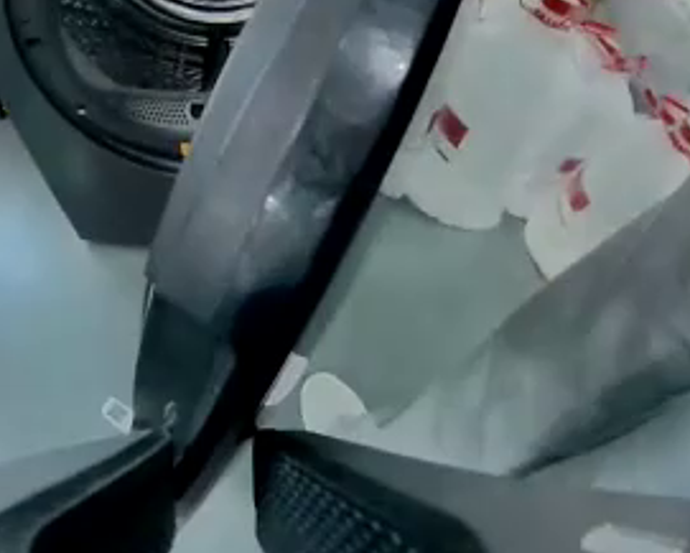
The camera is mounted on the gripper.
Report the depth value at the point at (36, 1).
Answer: ~25.9 cm
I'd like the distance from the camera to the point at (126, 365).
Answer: ~60.5 cm
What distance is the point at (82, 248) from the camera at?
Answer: ~67.1 cm
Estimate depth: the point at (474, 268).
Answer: ~94.2 cm
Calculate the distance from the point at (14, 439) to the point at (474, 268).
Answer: ~102.0 cm
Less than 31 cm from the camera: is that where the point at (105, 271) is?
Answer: No
